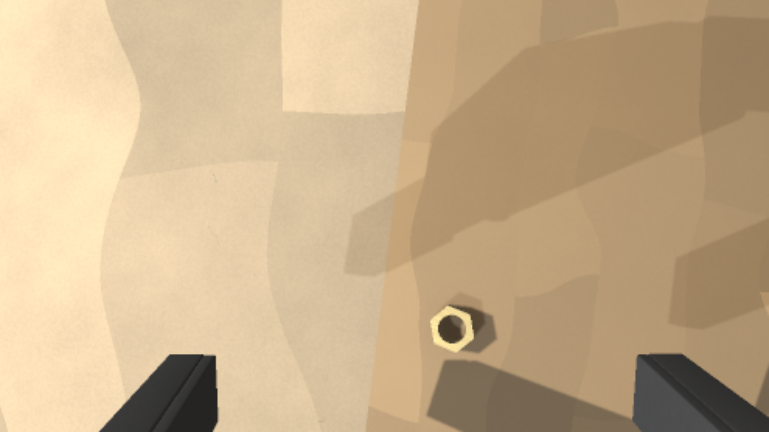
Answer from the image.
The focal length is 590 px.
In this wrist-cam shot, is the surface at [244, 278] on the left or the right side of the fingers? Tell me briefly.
Left, no doubt.
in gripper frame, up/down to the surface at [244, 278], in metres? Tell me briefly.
About 0.006 m up.
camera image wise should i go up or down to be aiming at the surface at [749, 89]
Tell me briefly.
It's up.
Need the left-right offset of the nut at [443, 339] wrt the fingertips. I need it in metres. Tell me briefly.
My estimate is 0.007 m right.
